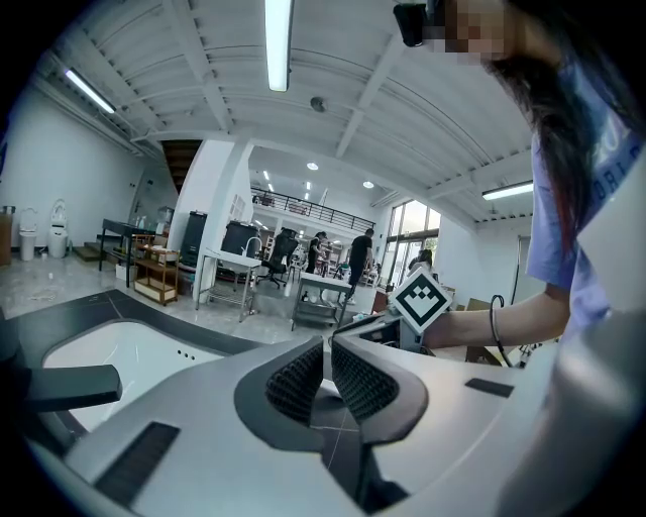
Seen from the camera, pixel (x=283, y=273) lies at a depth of 2.84 meters.
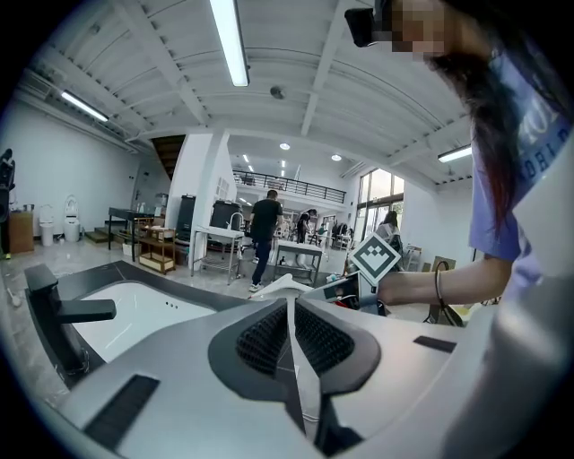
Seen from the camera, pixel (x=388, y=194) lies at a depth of 4.64 meters.
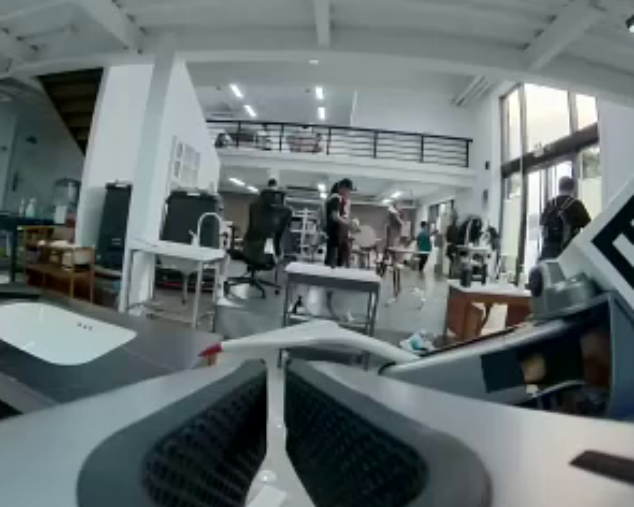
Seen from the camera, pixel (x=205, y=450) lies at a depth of 0.08 meters.
